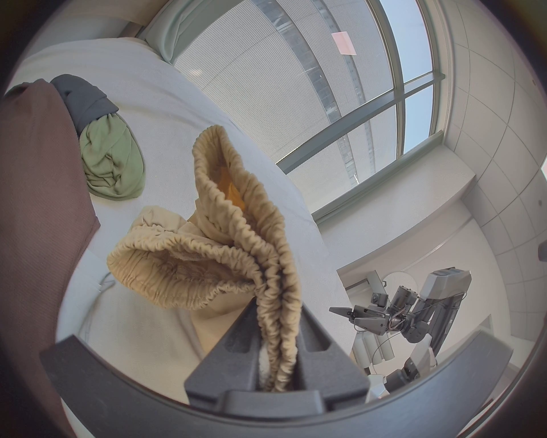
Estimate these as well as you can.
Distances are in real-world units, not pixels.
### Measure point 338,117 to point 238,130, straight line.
105.5cm.

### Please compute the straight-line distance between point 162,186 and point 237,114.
111.5cm.

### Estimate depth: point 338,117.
122.1cm.

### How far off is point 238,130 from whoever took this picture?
83.8cm.

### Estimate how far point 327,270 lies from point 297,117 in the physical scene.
126.4cm.

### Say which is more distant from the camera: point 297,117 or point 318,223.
Point 318,223.

